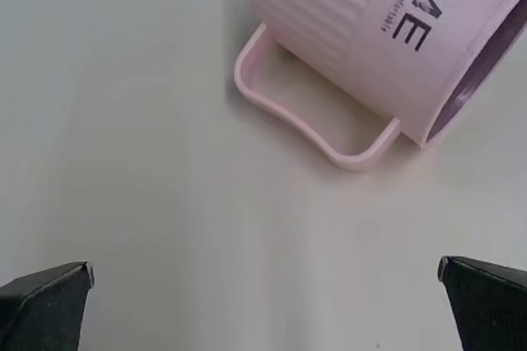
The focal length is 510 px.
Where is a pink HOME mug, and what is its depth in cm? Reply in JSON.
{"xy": [405, 20], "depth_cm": 17.7}
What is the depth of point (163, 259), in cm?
22.0
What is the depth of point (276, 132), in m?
0.238
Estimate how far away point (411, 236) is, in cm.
22.0
